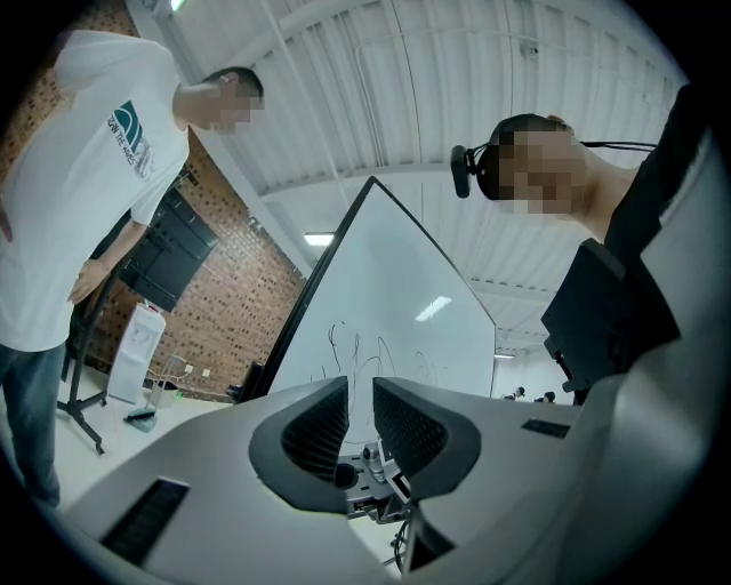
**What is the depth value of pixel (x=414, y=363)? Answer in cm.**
Approximately 43 cm

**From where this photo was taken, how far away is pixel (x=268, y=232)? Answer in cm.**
Approximately 232 cm

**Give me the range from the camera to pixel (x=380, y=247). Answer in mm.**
Approximately 435 mm

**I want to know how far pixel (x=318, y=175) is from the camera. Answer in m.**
Approximately 1.75 m

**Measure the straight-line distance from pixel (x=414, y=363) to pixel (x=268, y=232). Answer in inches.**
Approximately 105 in

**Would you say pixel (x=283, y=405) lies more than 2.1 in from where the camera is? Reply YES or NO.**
YES

